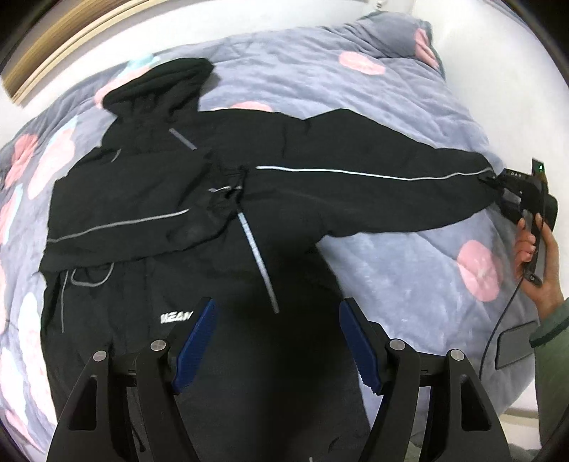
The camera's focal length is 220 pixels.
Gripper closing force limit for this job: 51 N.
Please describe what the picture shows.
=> A black garment with pale piping is spread out on a grey-blue spotted fabric, with dark gripper jaws at the bottom and a hand holding a black handheld device at the right.
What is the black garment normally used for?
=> It is normally worn on the body as clothing.
distance camera pixel 165,279
(Unit: m) Answer in a sentence.
=> In this image, the depth of pixel 165,279 is roughly 0.256 metres.
Camera distance of the black hooded jacket @ 228,199? (Unit: m) Answer in a sentence.
=> The black hooded jacket @ 228,199 sits 0.275 metres from the camera.
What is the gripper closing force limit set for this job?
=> 51 N
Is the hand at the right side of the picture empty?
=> No, it is holding a black device.
